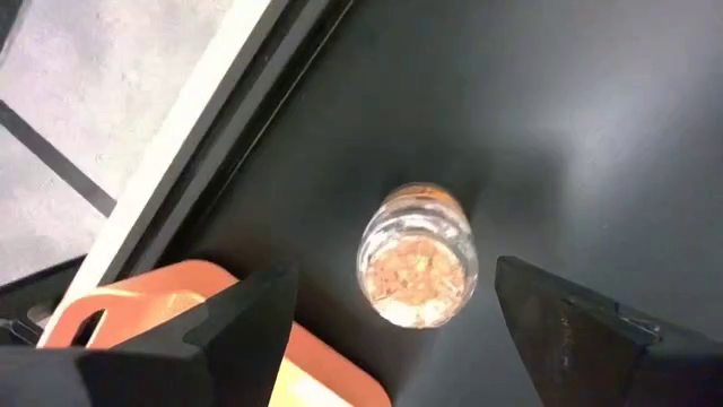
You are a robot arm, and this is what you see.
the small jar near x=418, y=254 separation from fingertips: 0.9 centimetres
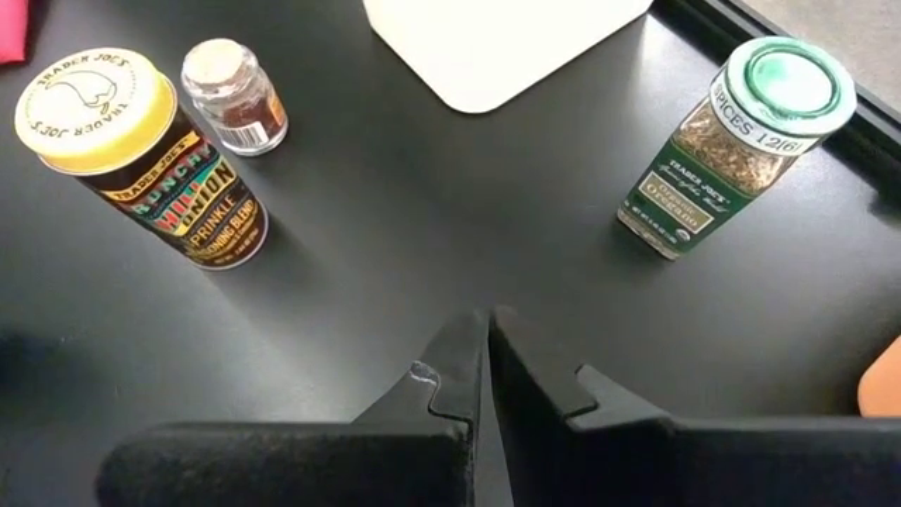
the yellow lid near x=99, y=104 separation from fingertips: 15.2 centimetres
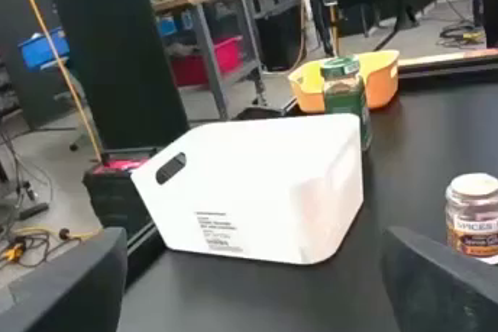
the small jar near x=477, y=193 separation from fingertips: 26.5 centimetres
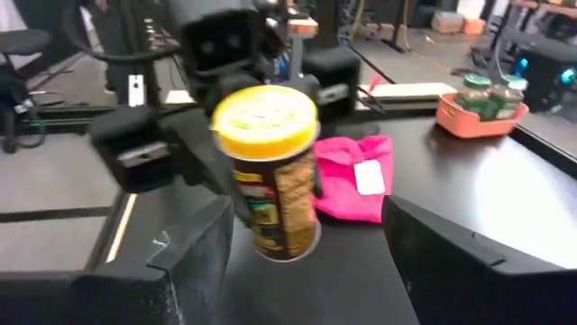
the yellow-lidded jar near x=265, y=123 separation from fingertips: 4.6 centimetres
